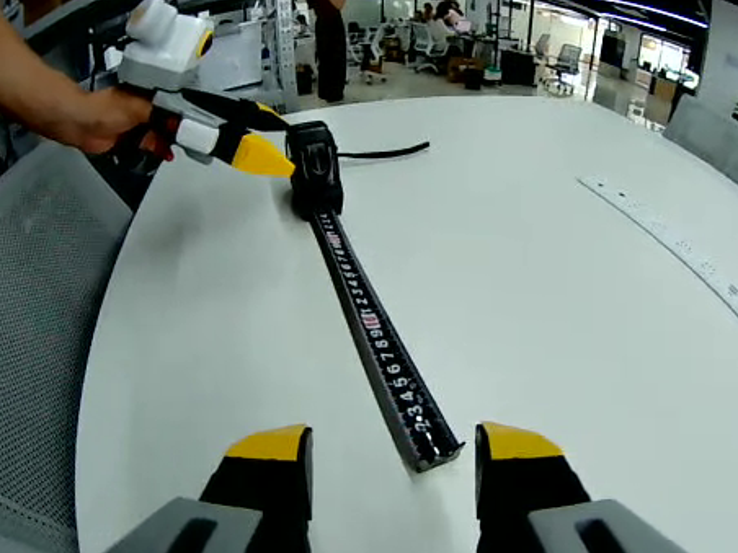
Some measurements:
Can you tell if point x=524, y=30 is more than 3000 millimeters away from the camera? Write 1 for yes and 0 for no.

1

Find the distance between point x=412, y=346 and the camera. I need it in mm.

218 millimeters.

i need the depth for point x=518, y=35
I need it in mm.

4405 millimeters.

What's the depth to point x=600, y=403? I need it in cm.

17.2 centimeters.

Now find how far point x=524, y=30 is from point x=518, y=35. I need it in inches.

6.7 inches.

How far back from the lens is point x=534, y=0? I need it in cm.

409.2 centimeters.

